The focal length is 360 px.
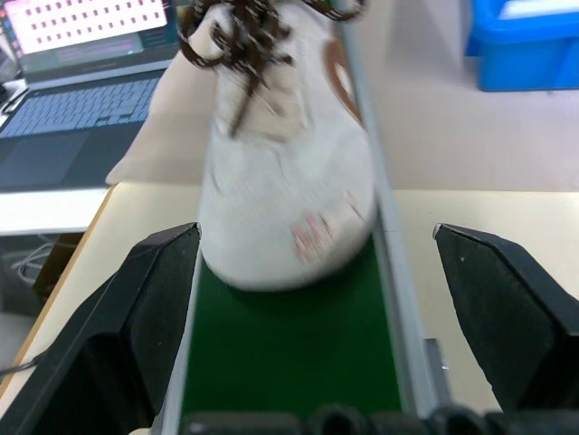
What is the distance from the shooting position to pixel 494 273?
7.7 centimetres

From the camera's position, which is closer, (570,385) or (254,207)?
(570,385)

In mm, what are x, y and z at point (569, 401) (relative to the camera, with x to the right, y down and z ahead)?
(49, 32, 61)

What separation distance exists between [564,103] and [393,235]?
0.212m

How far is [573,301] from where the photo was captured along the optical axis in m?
0.064

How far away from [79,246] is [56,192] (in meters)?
0.199

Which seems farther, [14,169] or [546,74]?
[14,169]

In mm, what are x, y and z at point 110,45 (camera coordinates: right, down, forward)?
(-283, -276, 567)

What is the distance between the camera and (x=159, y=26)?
1.769 ft

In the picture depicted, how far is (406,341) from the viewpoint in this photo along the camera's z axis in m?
0.122

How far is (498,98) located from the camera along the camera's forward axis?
0.273m

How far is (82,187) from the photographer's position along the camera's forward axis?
1.410 feet

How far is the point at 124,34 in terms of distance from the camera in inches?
21.90

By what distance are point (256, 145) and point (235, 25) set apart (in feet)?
0.145

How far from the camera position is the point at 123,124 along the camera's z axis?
482 mm

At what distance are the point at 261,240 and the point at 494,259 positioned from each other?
2.89 inches

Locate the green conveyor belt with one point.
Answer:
(289,352)

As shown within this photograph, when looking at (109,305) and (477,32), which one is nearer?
(109,305)
